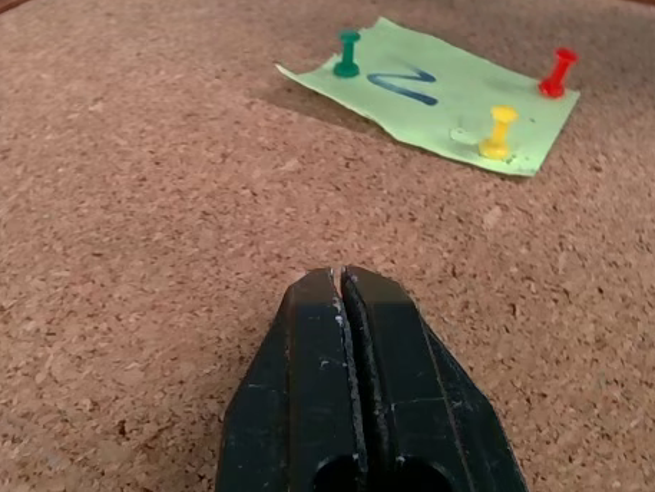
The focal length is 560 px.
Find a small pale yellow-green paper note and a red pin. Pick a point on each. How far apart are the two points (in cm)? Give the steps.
Small pale yellow-green paper note: pixel (430, 89), depth ~ 16.5 cm
Red pin: pixel (556, 71), depth ~ 16.1 cm
Difference in the image plane ~ 3.6 cm
Depth difference = 16.5 - 16.1 = 0.4 cm
Distance = sqrt(difference in the image plane**2 + depth difference**2) = sqrt(3.6**2 + 0.4**2) = 3.6 cm
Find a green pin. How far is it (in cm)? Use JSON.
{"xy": [348, 50], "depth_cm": 17.3}
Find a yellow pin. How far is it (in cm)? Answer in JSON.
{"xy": [498, 132], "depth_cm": 14.7}
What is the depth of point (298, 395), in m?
0.065
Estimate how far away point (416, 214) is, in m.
0.129
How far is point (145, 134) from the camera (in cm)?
14.9
